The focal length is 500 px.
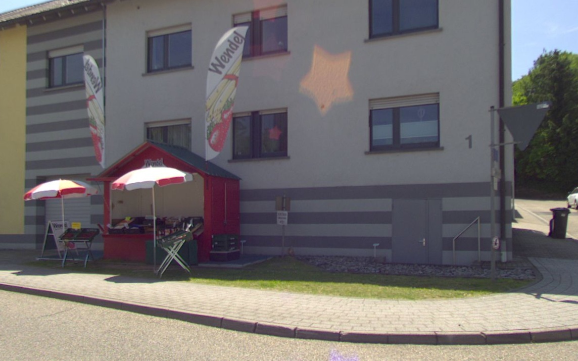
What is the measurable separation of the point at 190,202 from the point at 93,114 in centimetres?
359

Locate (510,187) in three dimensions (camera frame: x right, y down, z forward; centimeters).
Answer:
(489, 14, 1129)

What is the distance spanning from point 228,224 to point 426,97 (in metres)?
5.71

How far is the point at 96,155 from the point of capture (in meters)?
13.8

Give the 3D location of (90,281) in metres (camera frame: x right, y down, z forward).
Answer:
(-3.88, 1.93, 9.67)

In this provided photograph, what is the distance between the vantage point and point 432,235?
11833 millimetres

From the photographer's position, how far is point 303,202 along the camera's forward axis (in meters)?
13.1

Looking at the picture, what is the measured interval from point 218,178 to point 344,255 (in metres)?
3.67

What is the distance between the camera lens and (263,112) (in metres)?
13.9

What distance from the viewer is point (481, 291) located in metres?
7.88

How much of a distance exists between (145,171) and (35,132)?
22.0ft

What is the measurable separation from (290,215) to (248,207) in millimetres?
1451

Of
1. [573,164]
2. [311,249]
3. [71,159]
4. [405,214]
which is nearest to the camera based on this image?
[405,214]

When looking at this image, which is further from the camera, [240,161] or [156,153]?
[240,161]

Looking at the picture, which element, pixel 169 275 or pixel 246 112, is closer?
pixel 169 275

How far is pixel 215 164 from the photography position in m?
14.2

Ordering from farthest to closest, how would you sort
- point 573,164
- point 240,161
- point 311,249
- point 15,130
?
point 573,164, point 15,130, point 240,161, point 311,249

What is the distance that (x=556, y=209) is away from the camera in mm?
16144

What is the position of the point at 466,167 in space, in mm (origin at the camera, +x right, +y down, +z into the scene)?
(4068, -271, 11709)

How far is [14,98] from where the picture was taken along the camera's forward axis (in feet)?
58.1

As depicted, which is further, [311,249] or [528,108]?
[311,249]

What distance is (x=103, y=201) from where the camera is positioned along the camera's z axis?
13294 millimetres

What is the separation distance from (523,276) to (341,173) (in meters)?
5.04
